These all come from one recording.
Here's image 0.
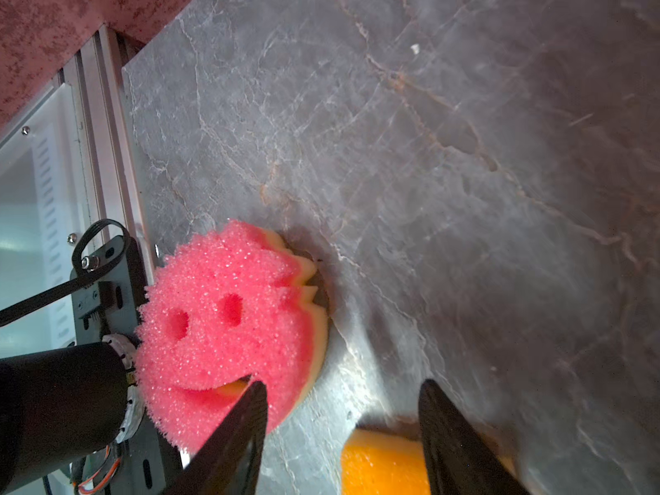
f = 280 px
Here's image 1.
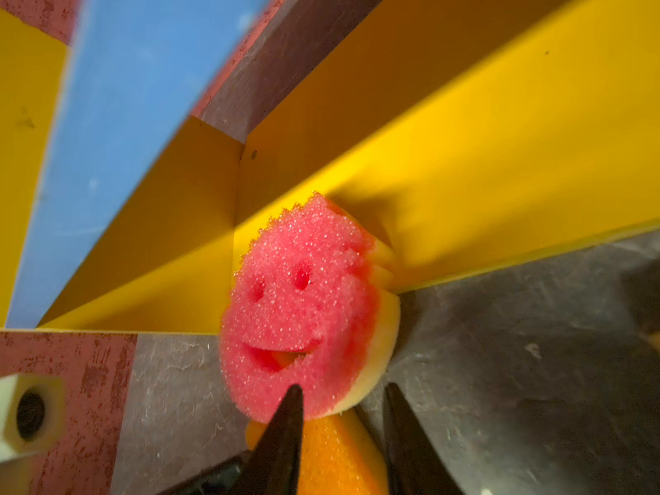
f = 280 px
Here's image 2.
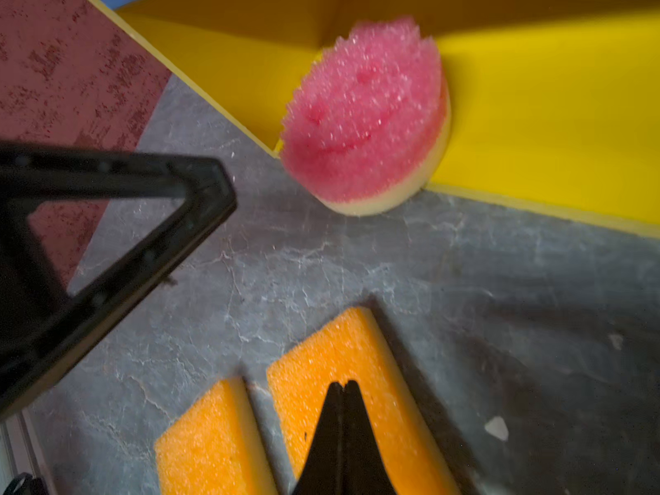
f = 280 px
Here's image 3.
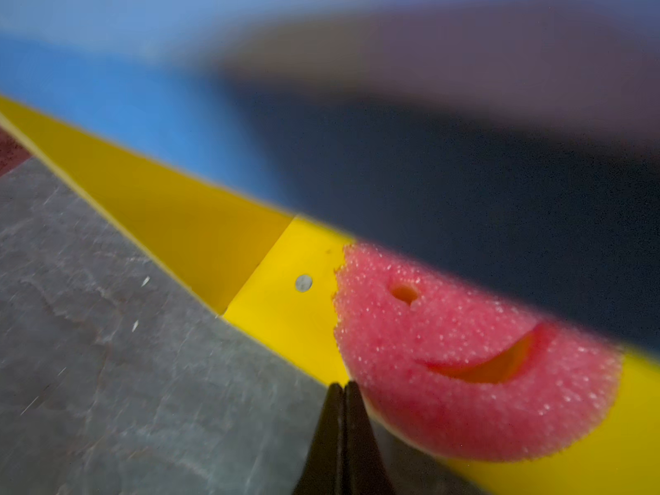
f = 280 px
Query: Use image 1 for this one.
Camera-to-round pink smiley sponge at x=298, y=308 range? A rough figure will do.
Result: Roughly 136 millimeters.
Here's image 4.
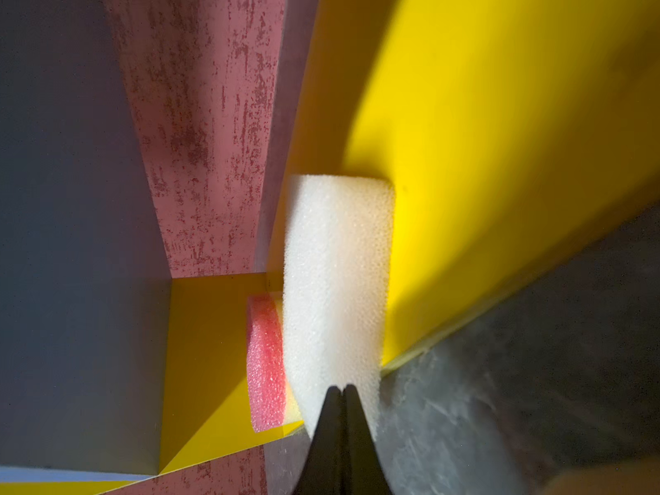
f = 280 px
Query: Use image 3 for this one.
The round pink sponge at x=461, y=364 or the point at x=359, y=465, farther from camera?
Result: The more distant is the round pink sponge at x=461, y=364.
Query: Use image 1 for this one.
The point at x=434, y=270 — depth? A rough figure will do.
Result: I'd estimate 133 millimeters.
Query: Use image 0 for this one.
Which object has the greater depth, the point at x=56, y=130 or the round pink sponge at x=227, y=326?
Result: the point at x=56, y=130
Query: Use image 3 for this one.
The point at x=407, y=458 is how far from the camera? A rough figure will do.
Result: About 121 millimeters.
